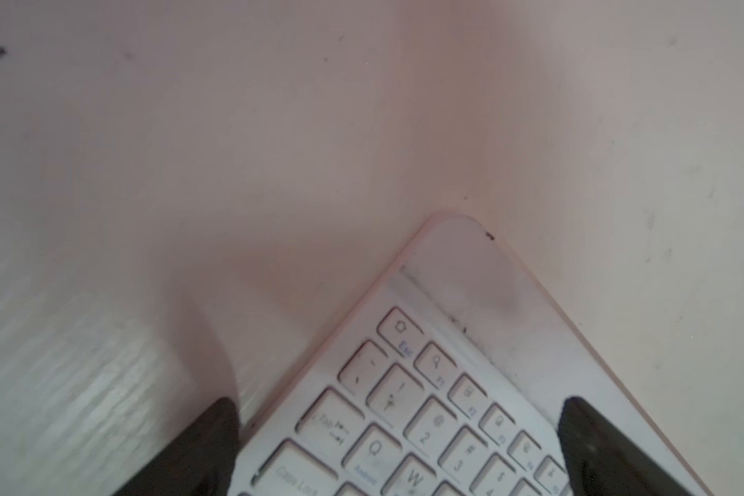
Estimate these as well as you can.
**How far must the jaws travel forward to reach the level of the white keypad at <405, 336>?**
Approximately 21 millimeters.

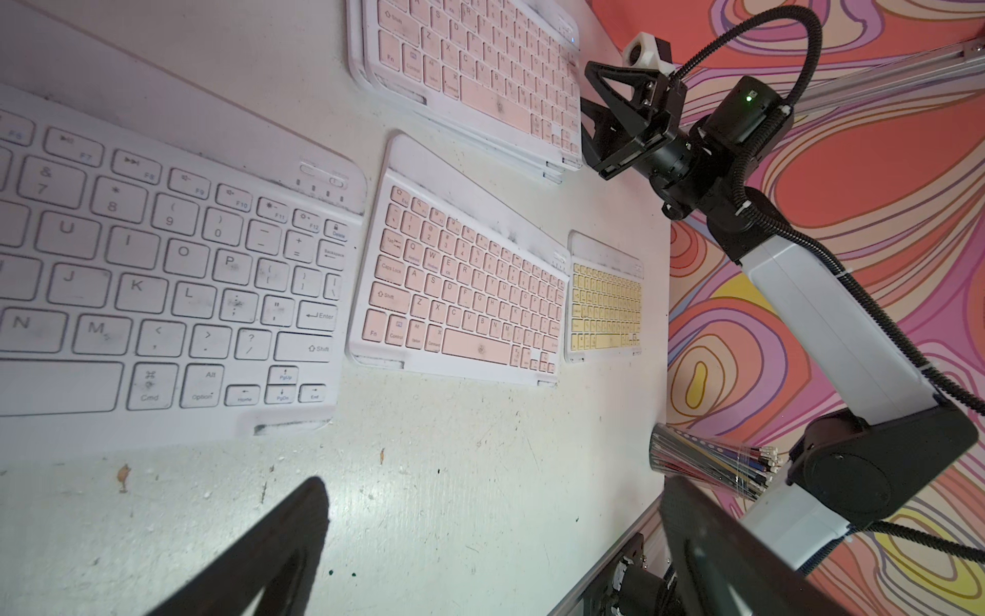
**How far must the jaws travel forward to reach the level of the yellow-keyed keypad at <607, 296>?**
Approximately 377 millimeters.

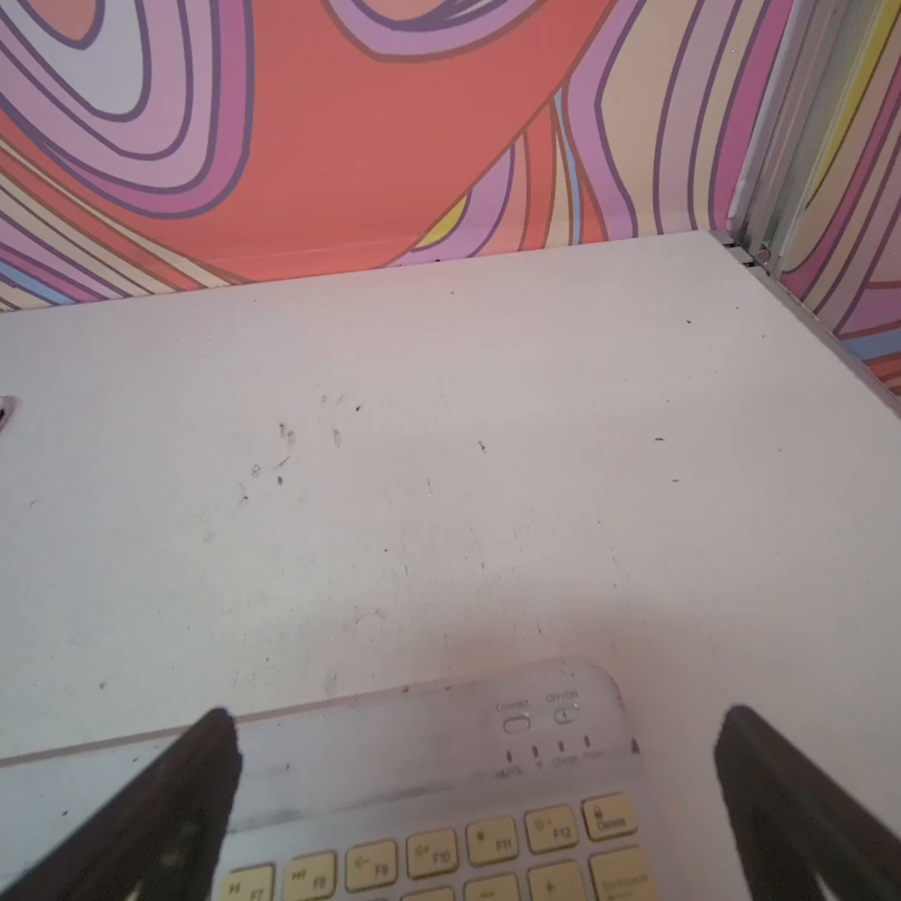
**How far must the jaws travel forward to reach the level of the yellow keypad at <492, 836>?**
Approximately 19 millimeters.

